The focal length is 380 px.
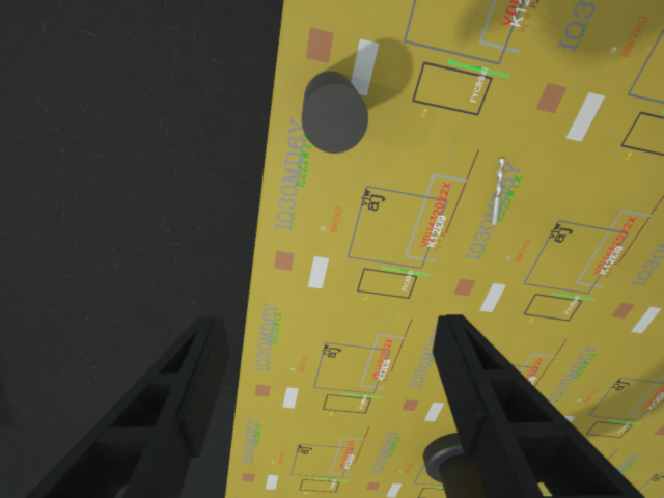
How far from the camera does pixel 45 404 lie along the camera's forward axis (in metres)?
1.317

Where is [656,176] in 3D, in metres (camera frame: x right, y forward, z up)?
(0.279, 0.328, 0.062)

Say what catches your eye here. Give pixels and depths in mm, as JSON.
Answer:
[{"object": "cylinder", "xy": [333, 113], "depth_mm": 220}]

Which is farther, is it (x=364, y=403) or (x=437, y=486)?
(x=437, y=486)

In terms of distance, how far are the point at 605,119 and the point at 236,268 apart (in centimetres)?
92.5

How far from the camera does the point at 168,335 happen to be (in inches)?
46.68

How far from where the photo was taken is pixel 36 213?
3.162 ft

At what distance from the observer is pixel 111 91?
0.830 meters

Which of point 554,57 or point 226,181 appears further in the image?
point 226,181

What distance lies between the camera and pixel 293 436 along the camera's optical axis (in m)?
0.487

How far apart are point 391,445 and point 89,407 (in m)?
1.278

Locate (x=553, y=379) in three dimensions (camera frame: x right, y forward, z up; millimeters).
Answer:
(264, 454, -155)

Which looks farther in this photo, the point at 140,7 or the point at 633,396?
the point at 140,7

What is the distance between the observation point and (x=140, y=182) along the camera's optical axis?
3.067 ft

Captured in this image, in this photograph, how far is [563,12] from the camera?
26.3 cm

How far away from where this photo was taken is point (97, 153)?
0.895m

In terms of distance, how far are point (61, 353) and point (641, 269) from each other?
4.782ft

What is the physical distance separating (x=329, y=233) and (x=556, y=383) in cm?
34.4
